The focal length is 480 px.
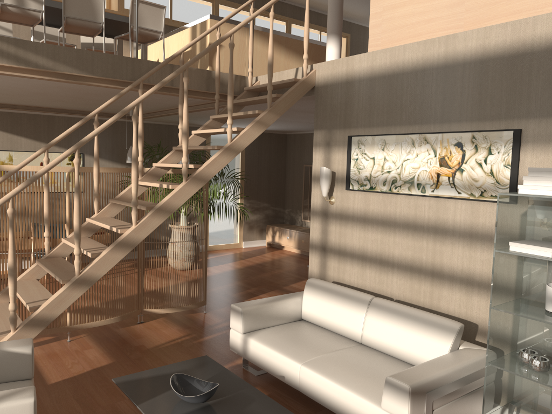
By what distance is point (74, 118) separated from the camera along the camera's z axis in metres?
7.60

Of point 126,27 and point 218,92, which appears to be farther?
point 126,27

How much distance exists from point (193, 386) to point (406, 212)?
2086 millimetres

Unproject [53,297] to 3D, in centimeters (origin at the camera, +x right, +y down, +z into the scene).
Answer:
(-156, 64, 336)

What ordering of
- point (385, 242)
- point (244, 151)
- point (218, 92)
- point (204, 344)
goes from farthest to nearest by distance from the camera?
1. point (244, 151)
2. point (218, 92)
3. point (204, 344)
4. point (385, 242)

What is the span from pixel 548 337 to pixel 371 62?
8.21 feet

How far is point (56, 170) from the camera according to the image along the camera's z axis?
14.1ft

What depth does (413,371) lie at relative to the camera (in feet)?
8.83

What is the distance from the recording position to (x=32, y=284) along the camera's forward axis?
3.92 meters

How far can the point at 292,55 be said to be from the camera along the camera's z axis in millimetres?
7066

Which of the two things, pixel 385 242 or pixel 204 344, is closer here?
pixel 385 242

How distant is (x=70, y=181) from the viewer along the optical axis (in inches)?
301

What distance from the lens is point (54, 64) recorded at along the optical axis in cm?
419

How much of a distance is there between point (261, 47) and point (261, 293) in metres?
3.42

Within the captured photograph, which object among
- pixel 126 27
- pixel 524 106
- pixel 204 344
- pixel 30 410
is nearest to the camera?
pixel 30 410

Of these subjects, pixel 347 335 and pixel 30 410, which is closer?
pixel 30 410

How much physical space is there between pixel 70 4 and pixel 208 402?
436cm

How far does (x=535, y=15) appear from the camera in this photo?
3200 millimetres

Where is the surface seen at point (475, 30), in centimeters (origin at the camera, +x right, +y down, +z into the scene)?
(139, -123, 333)

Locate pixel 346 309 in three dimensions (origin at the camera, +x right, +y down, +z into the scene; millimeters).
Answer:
(550, 799, 3739)

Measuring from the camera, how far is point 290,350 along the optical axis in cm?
343

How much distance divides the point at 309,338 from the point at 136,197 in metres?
1.71

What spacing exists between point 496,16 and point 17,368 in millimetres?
3926
